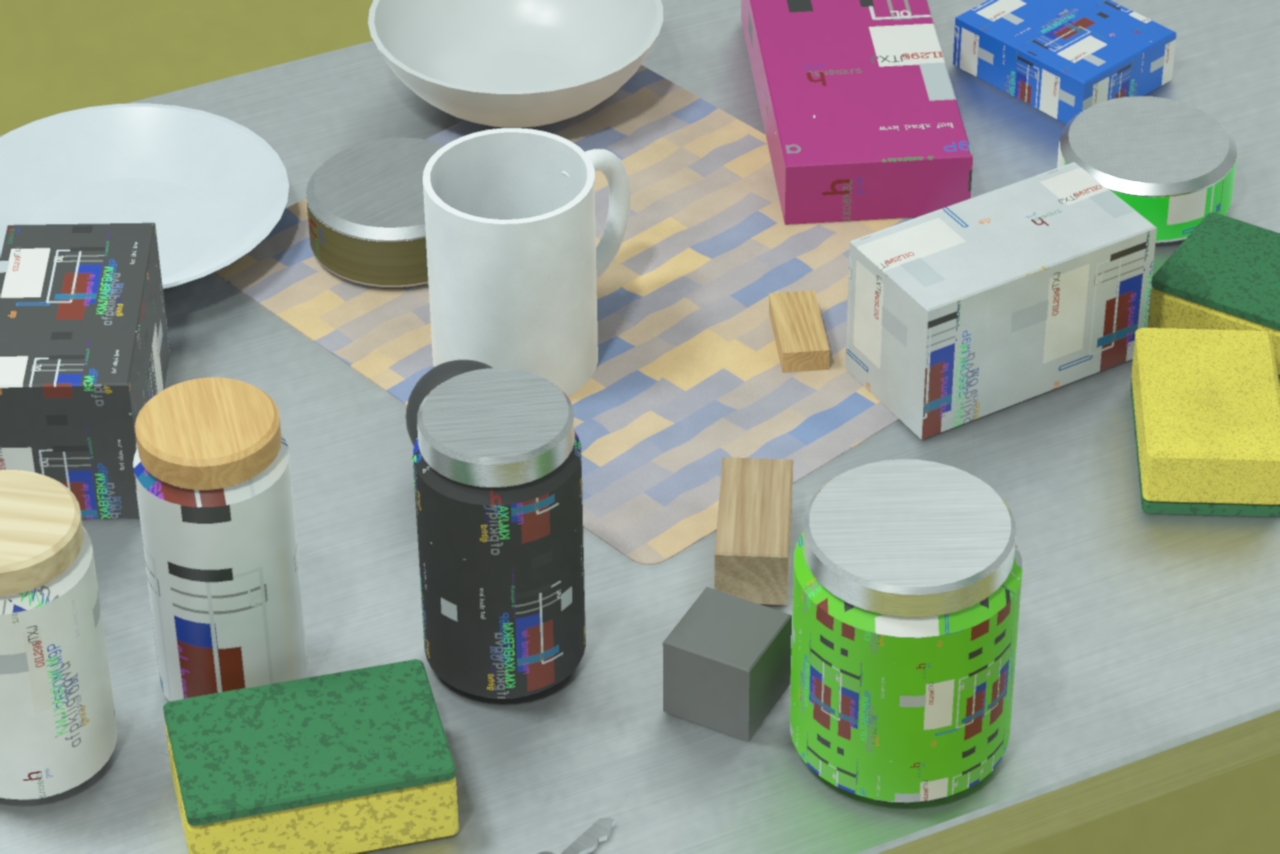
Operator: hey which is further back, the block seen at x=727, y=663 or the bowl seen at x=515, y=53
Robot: The bowl
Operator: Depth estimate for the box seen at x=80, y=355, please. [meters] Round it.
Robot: 1.5 m
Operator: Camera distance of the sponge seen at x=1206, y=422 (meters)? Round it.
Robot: 1.5 m
